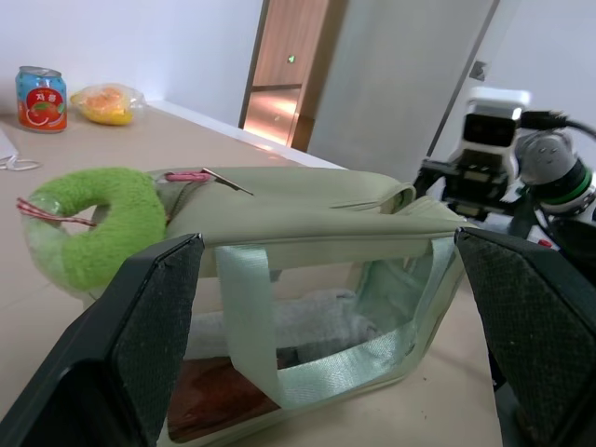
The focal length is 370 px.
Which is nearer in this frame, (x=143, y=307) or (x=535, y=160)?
(x=143, y=307)

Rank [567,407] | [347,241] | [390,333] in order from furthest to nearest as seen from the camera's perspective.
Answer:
1. [390,333]
2. [347,241]
3. [567,407]

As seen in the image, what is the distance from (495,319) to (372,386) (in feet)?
0.744

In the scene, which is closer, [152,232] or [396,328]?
[152,232]

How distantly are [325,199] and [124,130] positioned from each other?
59.0cm

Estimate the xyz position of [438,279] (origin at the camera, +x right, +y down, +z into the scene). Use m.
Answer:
(0.087, 0.036, 0.232)

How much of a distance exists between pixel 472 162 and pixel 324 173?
0.174 metres

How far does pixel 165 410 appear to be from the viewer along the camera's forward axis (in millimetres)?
72

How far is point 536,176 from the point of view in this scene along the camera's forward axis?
0.373 metres

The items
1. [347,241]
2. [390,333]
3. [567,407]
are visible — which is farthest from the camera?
[390,333]

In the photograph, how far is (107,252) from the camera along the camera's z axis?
137 millimetres

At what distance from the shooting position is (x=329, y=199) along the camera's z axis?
22.0 centimetres

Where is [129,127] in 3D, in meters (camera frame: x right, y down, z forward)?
(-0.328, -0.186, 0.701)

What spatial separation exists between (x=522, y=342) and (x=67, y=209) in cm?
16.7

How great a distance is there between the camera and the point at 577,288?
0.212 ft

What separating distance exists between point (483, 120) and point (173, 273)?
12.12 inches

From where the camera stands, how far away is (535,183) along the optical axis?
0.379 m

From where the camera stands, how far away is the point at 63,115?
586 millimetres

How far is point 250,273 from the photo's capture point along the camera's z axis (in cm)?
16.0

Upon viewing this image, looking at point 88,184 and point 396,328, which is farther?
point 396,328

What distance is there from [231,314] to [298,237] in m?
0.047

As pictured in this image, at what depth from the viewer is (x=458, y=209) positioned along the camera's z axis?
35.5cm

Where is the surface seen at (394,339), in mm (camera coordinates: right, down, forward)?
(67, 82, 260)
